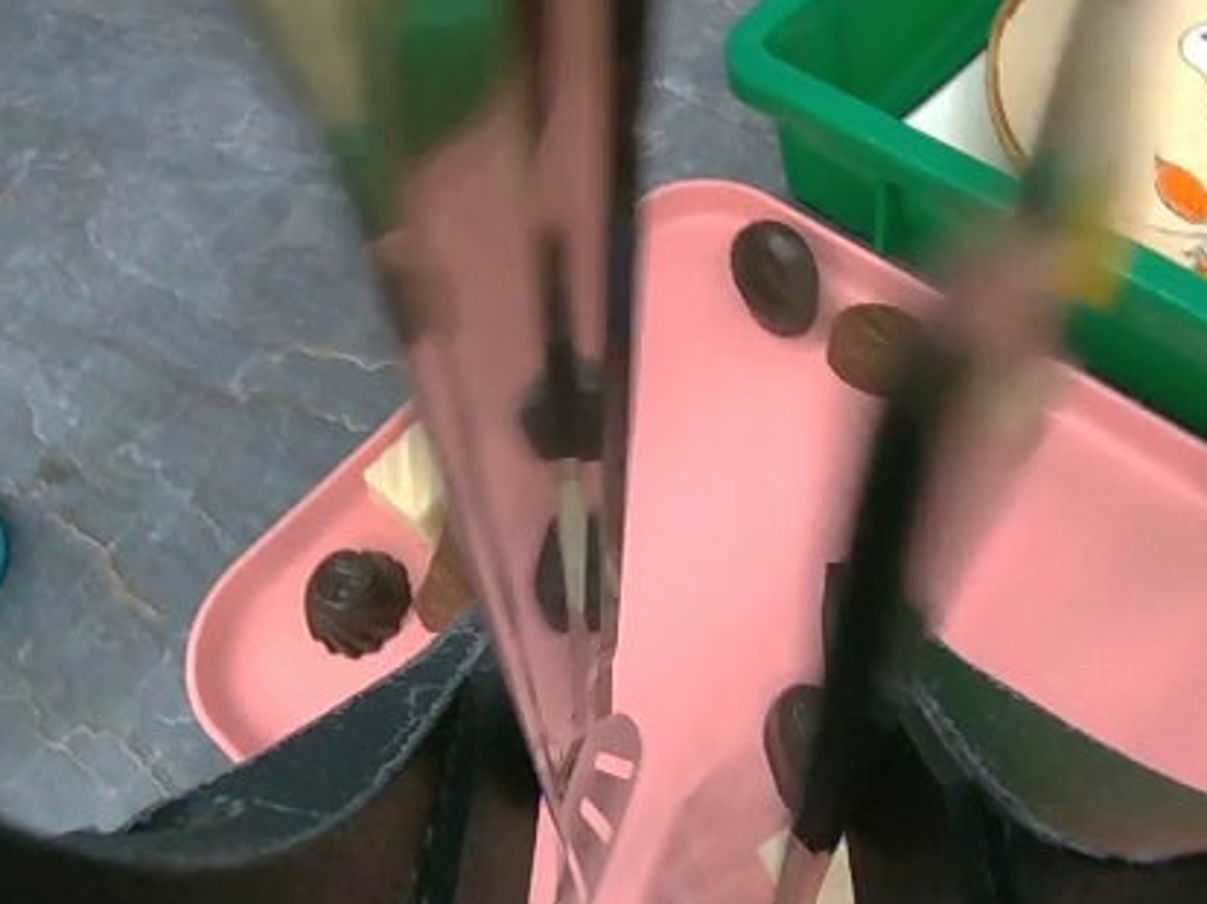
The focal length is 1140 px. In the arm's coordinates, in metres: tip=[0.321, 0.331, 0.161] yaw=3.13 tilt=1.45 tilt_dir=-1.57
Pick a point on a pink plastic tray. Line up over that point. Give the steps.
Pink plastic tray: pixel (1155, 523)
Going straight down, the gripper lands at: (756, 856)
Offset right in the picture: about 0.107 m
Offset up in the picture: about 0.079 m
Picture right, in the arm's axes = (cos(yaw), sin(yaw)) = (cos(3.13), sin(3.13)) = (-1.000, 0.012)
Picture up, in the arm's axes = (-sin(yaw), cos(yaw)) = (-0.012, -1.000)
Move = offset right * picture right + offset up * picture up = 0.107 * (-1.000, 0.012) + 0.079 * (-0.012, -1.000) = (-0.108, -0.078) m
New position = tip + move = (0.321, 0.331) + (-0.108, -0.078) = (0.213, 0.253) m
Distance to move = sqrt((-0.108)^2 + (-0.078)^2) = 0.133 m
Lined up to begin with (within 0.02 m)? 0.133 >= 0.02, so no
